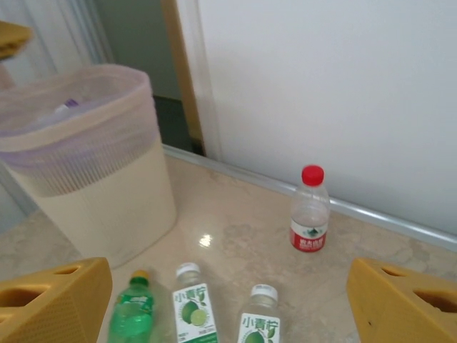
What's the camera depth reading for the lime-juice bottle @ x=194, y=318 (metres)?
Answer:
Around 0.39 metres.
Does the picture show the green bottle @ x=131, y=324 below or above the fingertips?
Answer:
Below.
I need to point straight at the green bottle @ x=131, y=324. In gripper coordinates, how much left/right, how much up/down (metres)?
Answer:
0.14 metres to the left; 0.30 metres down.
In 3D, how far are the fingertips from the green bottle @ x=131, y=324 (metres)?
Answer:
Around 0.37 metres.
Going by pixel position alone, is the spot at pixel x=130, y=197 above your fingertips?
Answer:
Yes.
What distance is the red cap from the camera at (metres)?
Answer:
Around 0.41 metres.
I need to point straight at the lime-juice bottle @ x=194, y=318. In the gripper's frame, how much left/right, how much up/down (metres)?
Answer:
0.05 metres to the left; 0.29 metres down.
